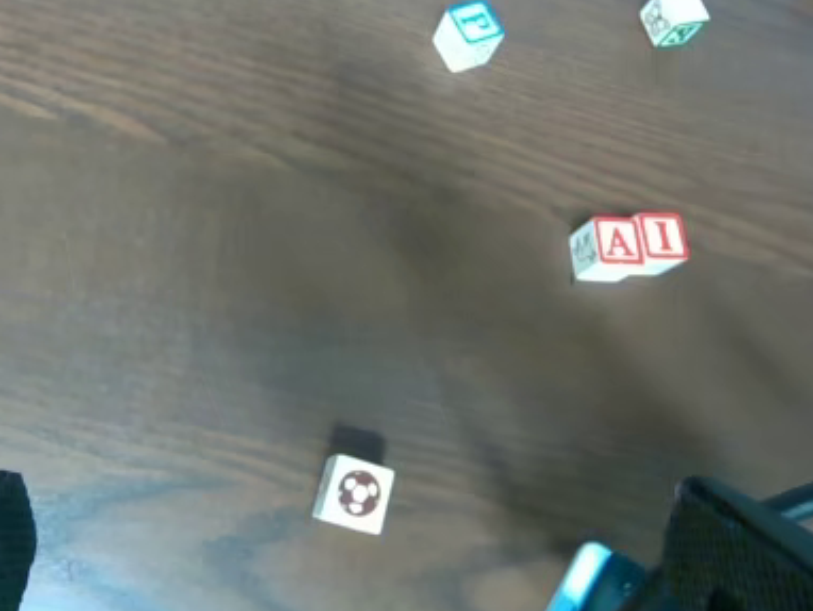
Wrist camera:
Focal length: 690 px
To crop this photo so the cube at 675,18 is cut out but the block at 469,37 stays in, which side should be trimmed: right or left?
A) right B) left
A) right
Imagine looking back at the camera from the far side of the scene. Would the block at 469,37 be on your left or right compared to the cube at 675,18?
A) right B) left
A) right
